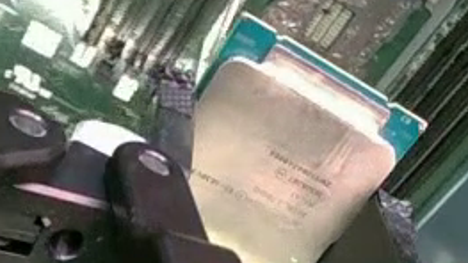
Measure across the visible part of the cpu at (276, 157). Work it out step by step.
Real span ≈ 4.1 cm
Endpoints: (194, 107), (359, 208)
Span in pixels = √((359 - 194)² + (208 - 107)²) = 193 px
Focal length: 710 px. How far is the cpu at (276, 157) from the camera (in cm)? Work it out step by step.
Depth = focal length × real span / span in pixels = 710 × 4.1 / 193 = 15.1 cm
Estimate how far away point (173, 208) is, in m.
0.102
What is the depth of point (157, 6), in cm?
27.7
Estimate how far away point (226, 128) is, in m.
0.142
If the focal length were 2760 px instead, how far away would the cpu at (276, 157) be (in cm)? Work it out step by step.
Depth = focal length × real span / span in pixels = 2760 × 4.1 / 193 = 58.6 cm
